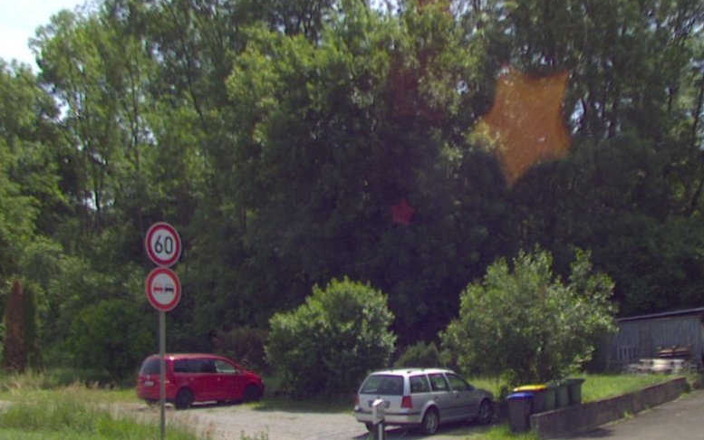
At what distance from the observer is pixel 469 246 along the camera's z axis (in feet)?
121

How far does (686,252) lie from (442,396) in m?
19.7

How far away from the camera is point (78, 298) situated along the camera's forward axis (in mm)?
53551

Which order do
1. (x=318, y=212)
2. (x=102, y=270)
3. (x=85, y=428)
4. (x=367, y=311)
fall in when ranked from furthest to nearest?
(x=102, y=270) → (x=318, y=212) → (x=367, y=311) → (x=85, y=428)

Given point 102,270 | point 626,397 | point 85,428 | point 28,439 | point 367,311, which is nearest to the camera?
point 28,439

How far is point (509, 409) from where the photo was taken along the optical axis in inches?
758

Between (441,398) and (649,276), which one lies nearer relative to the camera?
(441,398)

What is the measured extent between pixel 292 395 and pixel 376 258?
9075 millimetres

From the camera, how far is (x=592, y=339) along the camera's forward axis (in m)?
21.5

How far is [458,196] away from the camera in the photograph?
37.7 meters

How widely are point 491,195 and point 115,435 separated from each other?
84.5 ft

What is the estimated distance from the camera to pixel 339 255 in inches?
1537

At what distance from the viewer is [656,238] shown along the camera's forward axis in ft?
127

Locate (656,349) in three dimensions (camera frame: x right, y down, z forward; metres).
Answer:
(11.25, 4.63, 32.87)

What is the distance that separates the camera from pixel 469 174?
125 ft

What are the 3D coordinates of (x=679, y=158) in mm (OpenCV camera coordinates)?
(16127, -2884, 44879)

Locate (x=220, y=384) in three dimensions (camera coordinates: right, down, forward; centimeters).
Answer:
(-415, 503, 2822)

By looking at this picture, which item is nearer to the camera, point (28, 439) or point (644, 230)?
point (28, 439)

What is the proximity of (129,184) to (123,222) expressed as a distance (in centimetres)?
280

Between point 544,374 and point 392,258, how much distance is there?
1416cm

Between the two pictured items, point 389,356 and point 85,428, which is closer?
point 85,428

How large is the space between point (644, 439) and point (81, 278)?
50289 millimetres

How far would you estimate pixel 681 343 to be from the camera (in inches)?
1283
